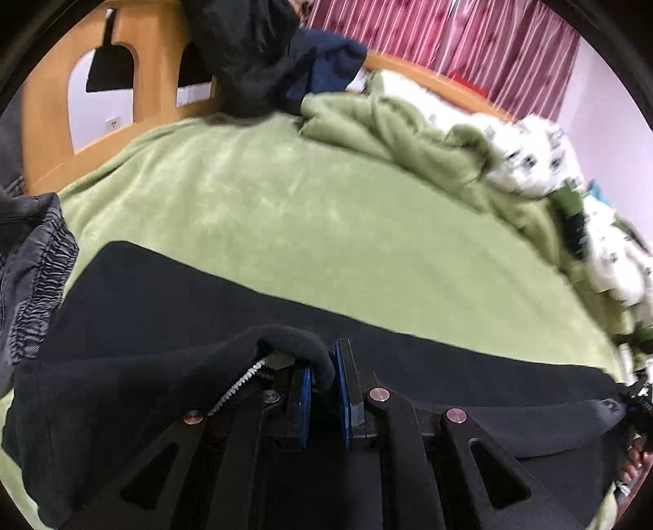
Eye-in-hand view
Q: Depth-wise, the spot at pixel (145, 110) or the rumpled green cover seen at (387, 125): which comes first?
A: The spot at pixel (145, 110)
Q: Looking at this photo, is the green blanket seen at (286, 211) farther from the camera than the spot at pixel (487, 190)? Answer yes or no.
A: No
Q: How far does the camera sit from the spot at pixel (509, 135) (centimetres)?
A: 35.0 centimetres
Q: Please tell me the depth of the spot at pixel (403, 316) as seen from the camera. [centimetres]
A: 21.4 centimetres
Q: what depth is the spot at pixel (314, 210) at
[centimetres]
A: 29.0 centimetres
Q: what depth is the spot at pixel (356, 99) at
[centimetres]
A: 42.7 centimetres
